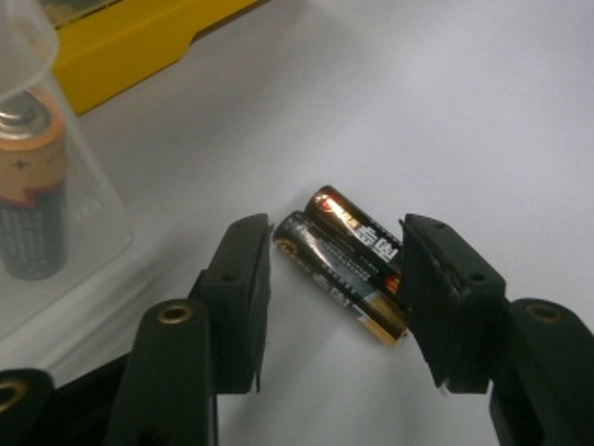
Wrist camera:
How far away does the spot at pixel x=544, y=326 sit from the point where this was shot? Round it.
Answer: roughly 6 cm
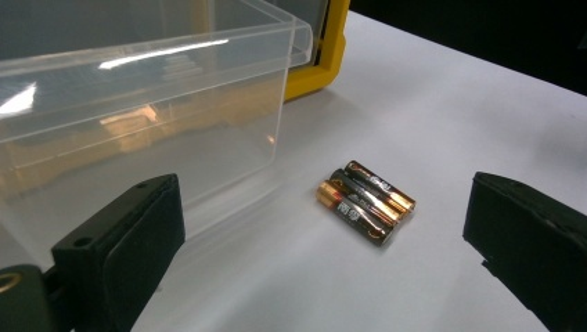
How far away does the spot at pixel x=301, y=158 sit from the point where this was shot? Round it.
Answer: roughly 22 cm
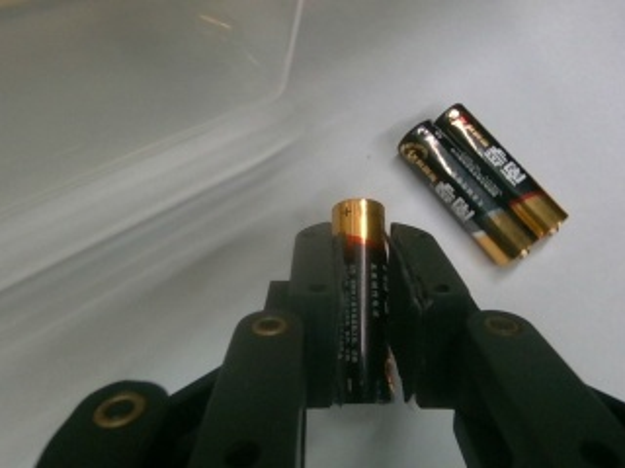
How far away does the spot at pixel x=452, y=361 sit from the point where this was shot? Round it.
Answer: roughly 7 cm
